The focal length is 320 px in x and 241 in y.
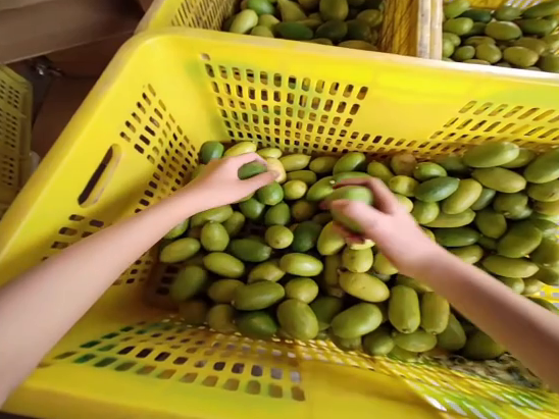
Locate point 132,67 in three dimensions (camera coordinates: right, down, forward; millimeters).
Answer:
(-144, -186, 291)

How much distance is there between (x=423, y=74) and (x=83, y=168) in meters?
0.345

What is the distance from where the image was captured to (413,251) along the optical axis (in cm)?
27.2

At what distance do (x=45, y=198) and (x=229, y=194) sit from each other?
16.2cm

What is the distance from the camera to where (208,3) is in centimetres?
48.5

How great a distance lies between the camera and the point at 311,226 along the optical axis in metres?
0.461

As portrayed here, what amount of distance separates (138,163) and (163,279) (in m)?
0.264

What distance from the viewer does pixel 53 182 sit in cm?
25.7

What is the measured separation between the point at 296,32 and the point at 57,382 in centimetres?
65.4

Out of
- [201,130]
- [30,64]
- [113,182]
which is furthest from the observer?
[30,64]

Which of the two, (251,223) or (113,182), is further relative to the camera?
(251,223)

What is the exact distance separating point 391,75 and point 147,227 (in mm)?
307

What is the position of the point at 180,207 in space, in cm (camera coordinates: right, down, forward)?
(-9.7, -0.4, 31.6)

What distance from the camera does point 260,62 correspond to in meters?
0.317

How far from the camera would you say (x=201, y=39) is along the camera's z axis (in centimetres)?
29.5

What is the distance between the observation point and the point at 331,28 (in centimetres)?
50.3

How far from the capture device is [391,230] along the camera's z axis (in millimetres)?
274

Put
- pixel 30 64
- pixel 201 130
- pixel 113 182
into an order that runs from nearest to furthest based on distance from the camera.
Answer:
1. pixel 113 182
2. pixel 201 130
3. pixel 30 64

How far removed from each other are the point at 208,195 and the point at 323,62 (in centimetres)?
21.8

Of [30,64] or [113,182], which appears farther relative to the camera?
[30,64]

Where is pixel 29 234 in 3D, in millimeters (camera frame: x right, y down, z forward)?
(-193, 24, 251)

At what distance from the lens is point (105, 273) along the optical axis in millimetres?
254
